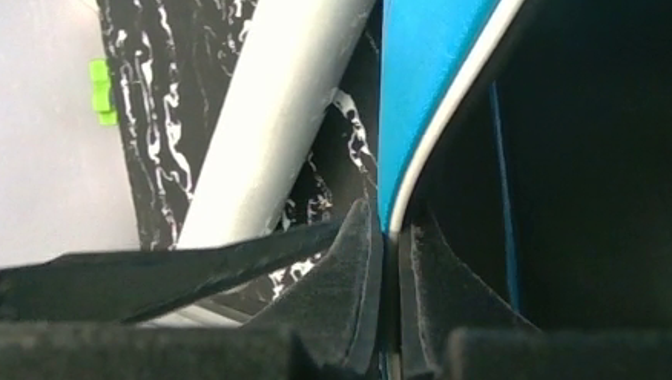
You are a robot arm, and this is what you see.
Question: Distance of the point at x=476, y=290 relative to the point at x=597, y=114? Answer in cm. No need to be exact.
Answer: 22 centimetres

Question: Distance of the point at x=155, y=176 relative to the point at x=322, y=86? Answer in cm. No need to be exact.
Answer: 30 centimetres

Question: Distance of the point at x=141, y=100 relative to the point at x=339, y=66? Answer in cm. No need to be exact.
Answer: 29 centimetres

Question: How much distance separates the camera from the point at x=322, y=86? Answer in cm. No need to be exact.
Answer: 41 centimetres

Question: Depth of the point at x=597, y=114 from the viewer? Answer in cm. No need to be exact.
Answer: 29 centimetres

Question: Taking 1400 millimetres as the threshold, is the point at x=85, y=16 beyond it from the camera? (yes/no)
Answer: no

